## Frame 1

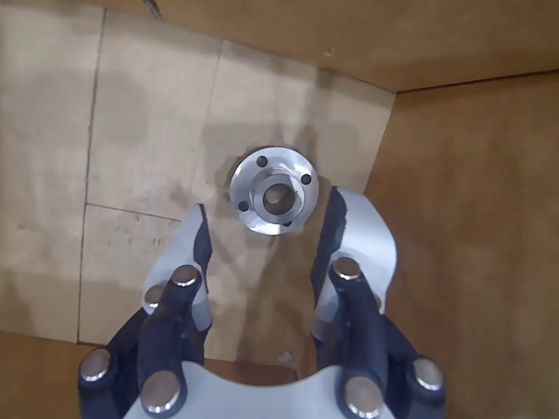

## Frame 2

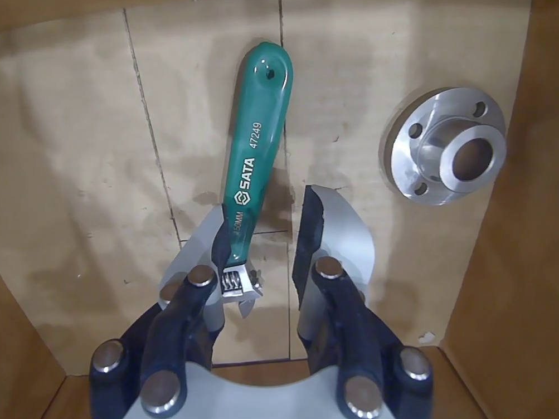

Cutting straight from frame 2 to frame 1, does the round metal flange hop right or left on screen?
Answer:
left
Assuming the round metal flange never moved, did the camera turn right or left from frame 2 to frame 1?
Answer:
right
